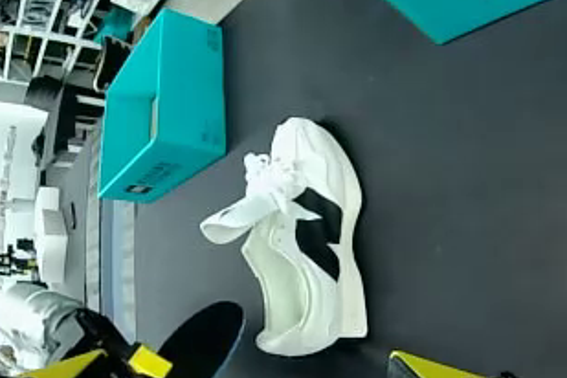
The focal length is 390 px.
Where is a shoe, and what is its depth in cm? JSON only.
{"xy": [298, 211], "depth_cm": 41.4}
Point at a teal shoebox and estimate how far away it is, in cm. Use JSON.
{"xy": [167, 105], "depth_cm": 62.7}
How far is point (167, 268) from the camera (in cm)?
84.7
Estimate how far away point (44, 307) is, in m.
0.470
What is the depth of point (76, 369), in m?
0.089
